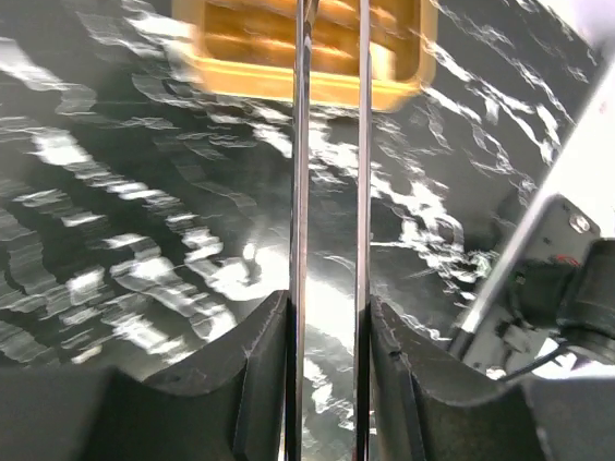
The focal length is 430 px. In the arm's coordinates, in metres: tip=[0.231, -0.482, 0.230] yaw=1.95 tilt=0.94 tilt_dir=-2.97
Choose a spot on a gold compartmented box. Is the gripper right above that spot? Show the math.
Gold compartmented box: pixel (236, 38)
Spot straight below the gripper: (263, 283)
Error right in the picture: about -0.028 m
Error up in the picture: about 0.193 m
Picture right, in the arm's axes = (cos(yaw), sin(yaw)) = (cos(1.95), sin(1.95)) = (-0.370, 0.929)
Picture up, in the arm's axes = (-sin(yaw), cos(yaw)) = (-0.929, -0.370)
Move = error right * picture right + error up * picture up = -0.028 * (-0.370, 0.929) + 0.193 * (-0.929, -0.370) = (-0.169, -0.097) m
Goal = tip + move = (0.231, -0.482) + (-0.169, -0.097) = (0.062, -0.579) m
Distance to move = sqrt((-0.169)^2 + (-0.097)^2) = 0.195 m
Lined up (within 0.02 m)? 0.195 >= 0.02, so no
